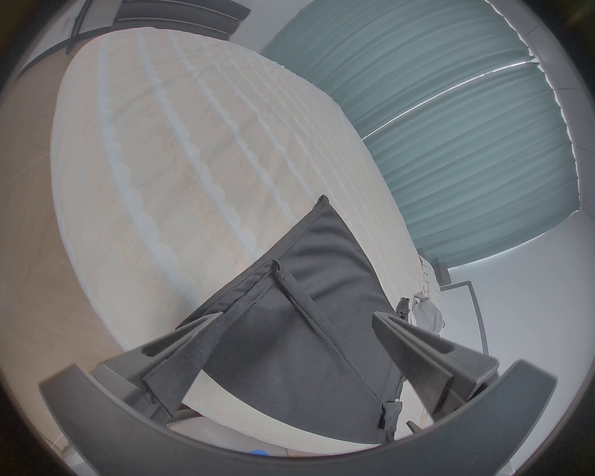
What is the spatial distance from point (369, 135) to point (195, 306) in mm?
1750

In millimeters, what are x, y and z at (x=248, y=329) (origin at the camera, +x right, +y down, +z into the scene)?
(-43, 81, 128)

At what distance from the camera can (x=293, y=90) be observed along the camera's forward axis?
1.466ft

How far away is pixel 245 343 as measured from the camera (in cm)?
12.0

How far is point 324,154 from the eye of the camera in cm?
39.0

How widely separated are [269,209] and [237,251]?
0.072m

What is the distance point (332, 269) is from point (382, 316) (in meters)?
0.156

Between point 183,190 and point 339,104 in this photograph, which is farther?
point 339,104

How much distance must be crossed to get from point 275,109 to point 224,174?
252 mm

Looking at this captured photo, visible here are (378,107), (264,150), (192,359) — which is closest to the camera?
(192,359)

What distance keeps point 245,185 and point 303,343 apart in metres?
0.197

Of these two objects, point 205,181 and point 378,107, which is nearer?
point 205,181

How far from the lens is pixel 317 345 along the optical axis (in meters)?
0.172

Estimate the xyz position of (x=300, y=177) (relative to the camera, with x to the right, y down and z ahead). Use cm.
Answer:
(0.6, -10.8, 27.4)

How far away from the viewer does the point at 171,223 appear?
117mm

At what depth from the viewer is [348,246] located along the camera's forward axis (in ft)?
0.965

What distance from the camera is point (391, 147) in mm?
1249

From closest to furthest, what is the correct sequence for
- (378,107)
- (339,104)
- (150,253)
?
(150,253), (378,107), (339,104)

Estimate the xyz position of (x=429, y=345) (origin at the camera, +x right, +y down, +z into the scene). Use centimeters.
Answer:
(5.7, 4.6, 4.9)

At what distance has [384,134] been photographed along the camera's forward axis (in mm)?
1218

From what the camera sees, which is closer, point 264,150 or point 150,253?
point 150,253

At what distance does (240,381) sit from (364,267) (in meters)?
0.297

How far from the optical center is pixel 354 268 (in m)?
0.289
